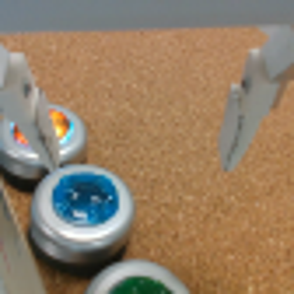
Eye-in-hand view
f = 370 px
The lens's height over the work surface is 23.5 centimetres.
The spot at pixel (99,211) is 4.2 centimetres above the work surface.
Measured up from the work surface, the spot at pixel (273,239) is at 0.0 centimetres.
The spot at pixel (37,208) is 3.8 centimetres above the work surface.
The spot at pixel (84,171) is 4.3 centimetres above the work surface.
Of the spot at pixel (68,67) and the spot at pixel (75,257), the spot at pixel (75,257) is higher.
